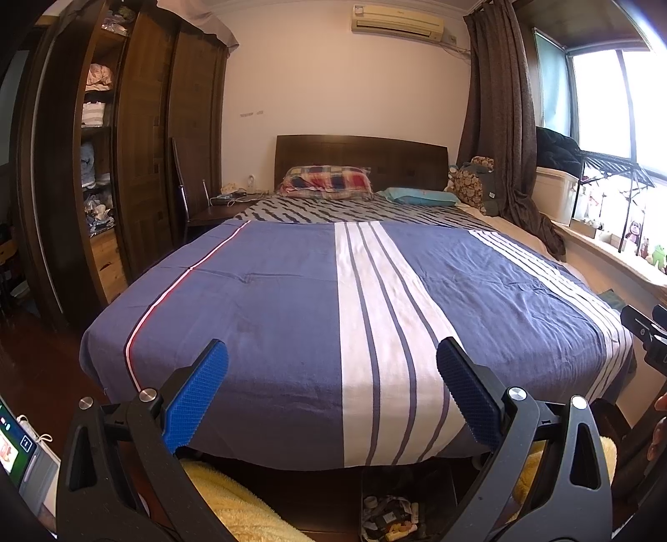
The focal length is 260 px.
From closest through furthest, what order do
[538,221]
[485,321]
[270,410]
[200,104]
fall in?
[270,410], [485,321], [538,221], [200,104]

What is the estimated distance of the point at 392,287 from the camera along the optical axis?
1.842 feet

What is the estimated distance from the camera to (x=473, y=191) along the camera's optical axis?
1.67 metres

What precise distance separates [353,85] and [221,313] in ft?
7.00

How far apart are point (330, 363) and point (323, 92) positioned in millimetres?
2176

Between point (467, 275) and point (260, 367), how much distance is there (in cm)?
55.3

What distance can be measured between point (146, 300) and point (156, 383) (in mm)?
207

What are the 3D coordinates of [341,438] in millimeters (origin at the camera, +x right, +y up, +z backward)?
(11, -256, -327)

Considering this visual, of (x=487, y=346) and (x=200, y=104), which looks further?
(x=200, y=104)

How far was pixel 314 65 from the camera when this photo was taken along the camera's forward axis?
1.69m

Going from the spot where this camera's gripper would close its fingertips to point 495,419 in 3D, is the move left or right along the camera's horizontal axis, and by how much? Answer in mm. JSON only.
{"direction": "right", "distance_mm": 51}

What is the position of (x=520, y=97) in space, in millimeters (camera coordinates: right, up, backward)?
(1188, 1095, -1026)

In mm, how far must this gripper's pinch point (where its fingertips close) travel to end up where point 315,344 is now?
270

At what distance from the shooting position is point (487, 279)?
61.5 cm

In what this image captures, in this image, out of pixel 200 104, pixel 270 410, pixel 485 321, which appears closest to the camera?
pixel 270 410

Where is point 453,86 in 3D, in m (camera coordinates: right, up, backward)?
(1.072, 1.636, -1.686)

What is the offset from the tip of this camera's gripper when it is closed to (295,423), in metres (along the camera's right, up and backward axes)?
(-0.055, -0.184, -0.185)

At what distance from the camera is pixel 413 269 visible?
652 mm

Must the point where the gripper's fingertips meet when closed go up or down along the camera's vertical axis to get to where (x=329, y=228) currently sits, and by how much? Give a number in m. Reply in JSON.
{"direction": "up", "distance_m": 0.196}

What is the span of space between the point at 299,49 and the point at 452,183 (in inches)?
70.77

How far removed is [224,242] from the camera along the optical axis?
0.81 metres

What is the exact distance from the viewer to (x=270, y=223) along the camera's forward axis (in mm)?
1061

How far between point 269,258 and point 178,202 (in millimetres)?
1217

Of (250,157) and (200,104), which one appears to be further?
(250,157)

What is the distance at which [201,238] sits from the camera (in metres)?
0.85

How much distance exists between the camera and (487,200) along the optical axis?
157.2cm

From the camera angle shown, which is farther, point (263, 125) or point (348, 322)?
point (263, 125)
